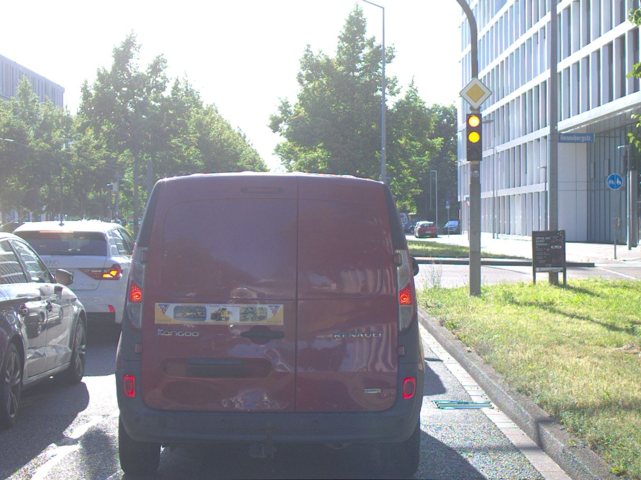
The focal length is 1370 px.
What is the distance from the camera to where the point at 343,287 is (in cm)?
751

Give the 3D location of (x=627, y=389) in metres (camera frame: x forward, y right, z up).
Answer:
(11.02, 2.47, -1.20)

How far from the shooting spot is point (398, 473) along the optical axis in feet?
26.0

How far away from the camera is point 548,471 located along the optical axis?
8512 mm

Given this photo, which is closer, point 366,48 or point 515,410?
point 515,410

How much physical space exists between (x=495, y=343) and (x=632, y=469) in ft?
24.8

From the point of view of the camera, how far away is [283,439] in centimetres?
738

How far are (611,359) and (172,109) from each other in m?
56.3

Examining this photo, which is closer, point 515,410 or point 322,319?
point 322,319

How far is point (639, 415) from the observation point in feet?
31.8

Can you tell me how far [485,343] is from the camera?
599 inches

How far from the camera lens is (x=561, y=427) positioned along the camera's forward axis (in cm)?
943

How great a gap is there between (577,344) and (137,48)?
187ft

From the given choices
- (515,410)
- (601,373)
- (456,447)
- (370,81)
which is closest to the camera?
(456,447)

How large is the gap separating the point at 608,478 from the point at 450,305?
13566 mm

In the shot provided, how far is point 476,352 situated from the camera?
14.6 m

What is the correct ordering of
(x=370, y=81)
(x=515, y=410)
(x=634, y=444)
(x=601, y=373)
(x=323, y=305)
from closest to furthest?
(x=323, y=305) → (x=634, y=444) → (x=515, y=410) → (x=601, y=373) → (x=370, y=81)

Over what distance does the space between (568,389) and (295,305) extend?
4226 millimetres

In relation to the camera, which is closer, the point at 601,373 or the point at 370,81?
the point at 601,373

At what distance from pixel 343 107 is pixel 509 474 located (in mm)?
61919

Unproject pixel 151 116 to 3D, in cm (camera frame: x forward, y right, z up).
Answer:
(6805, -837, 609)

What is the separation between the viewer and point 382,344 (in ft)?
24.7

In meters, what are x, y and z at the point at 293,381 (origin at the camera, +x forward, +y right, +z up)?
(7.43, -0.14, -0.76)
